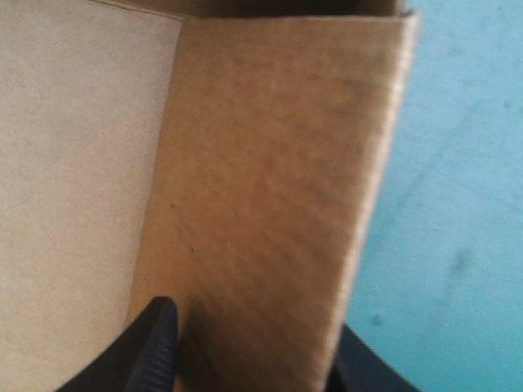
jaw tips to the box at [128, 149] forward along the tool axis: 69 millimeters
the box at [128, 149] lateral offset from the gripper axis: Left 40 millimeters
